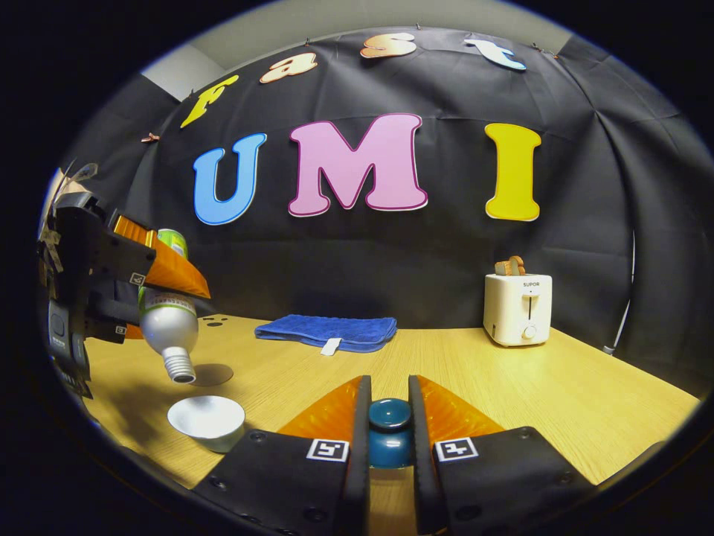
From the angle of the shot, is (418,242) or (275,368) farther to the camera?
(418,242)

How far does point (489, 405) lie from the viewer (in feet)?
0.729

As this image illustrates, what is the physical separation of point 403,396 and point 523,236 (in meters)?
0.543

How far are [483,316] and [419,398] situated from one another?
614 mm

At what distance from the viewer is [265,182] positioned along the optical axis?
653 mm

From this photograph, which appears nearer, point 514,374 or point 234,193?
point 514,374

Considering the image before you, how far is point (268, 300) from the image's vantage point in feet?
2.462

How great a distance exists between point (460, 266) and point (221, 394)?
622mm

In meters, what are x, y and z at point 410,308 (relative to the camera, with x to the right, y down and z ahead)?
(0.151, 0.130, 0.652)

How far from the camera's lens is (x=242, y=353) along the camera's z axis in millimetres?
466

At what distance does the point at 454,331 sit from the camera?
601 millimetres

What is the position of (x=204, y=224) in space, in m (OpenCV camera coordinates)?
(-0.557, -0.179, 0.721)

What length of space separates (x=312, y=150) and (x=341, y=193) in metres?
0.180

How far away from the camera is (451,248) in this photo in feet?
1.919

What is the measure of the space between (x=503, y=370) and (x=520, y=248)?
1.286 ft

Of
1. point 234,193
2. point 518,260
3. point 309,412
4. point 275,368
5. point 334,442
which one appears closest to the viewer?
point 334,442

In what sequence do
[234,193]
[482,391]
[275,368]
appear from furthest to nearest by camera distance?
[234,193] > [275,368] > [482,391]

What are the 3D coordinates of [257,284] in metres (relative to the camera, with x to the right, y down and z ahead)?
(-0.331, 0.057, 0.743)

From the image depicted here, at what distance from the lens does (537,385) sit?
23.2 centimetres

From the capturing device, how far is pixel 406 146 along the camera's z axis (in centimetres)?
54.0

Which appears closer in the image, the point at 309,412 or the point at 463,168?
the point at 309,412

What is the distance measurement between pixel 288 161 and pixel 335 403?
70.5cm

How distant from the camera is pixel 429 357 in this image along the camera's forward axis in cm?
43.4
